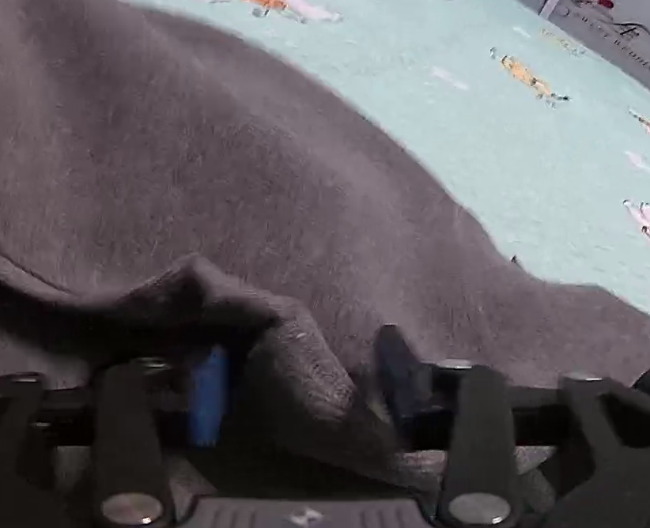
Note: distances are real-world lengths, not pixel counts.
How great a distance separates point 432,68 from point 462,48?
0.556ft

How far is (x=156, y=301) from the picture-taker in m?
0.118

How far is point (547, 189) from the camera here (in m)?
0.503

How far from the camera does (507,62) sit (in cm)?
80.5

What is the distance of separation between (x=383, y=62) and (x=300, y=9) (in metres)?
0.106

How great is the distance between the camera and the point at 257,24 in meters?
0.479

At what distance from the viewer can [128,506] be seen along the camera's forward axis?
0.196 ft

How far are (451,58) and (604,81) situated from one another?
64.6 cm

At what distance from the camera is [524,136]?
58.5cm

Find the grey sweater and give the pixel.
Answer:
(86, 123)

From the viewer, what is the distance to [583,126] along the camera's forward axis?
750mm

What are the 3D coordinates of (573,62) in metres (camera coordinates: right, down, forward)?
(0.520, -0.407, 1.097)

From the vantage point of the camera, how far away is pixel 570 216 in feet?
1.575

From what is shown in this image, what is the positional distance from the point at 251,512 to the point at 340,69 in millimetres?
466

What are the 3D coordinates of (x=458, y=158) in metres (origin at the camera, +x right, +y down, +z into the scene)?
(0.106, -0.082, 0.456)
